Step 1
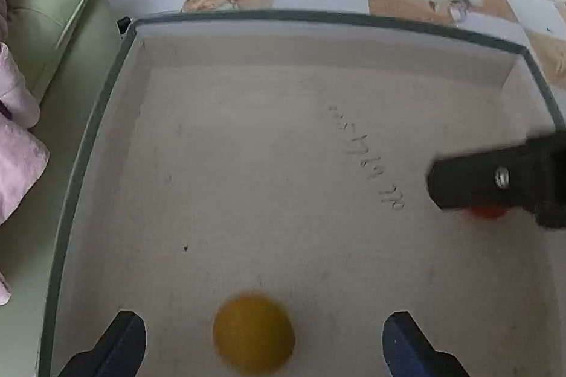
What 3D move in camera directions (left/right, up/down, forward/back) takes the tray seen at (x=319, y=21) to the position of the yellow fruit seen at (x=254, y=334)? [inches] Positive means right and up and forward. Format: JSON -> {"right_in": -1.2, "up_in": -5.1, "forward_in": -1.6}
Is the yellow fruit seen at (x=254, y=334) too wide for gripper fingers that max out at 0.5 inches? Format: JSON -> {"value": true}
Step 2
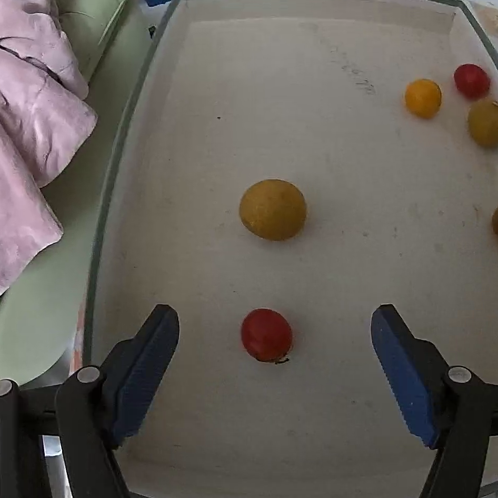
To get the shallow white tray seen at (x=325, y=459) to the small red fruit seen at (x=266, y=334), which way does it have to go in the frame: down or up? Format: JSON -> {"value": "up"}
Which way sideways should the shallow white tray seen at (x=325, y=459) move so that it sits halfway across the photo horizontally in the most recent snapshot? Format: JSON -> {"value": "left"}
